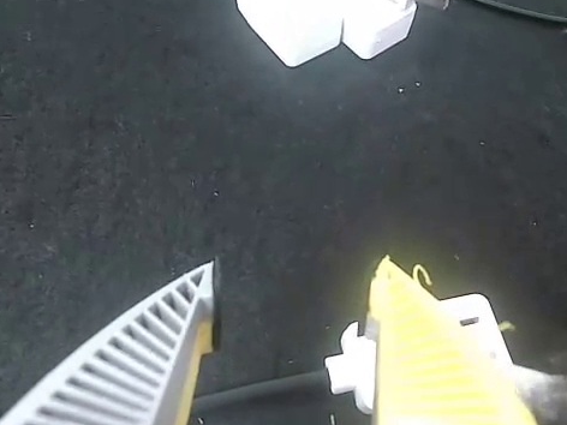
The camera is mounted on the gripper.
From where the picture was taken, the plug at <350, 358> is about 18 centimetres away.
Between point <470, 379> and point <342, 382>, the lens is nearest to point <470, 379>.
The camera is separated from point <159, 413> by 8 centimetres.
The range from the camera to point <477, 79> is 25 centimetres.
The plug at <350, 358> and point <159, 413> sit about 11 centimetres from each other.
Measured from the camera, point <309, 233> is 21 centimetres away.
As far as I can tell, point <434, 76> is 25 centimetres from the camera.
